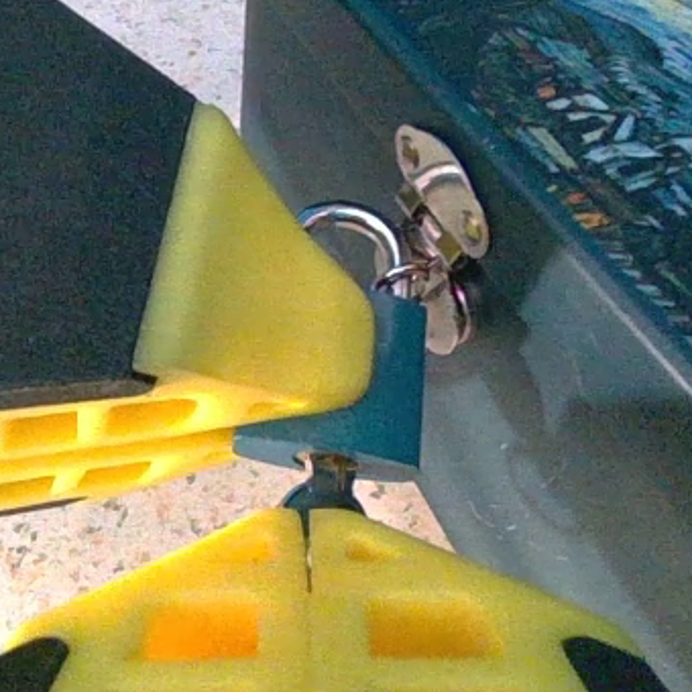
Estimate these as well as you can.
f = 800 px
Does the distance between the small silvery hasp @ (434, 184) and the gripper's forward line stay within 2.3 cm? No
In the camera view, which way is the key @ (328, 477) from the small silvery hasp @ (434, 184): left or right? Left
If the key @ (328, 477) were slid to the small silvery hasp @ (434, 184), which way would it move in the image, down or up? Up
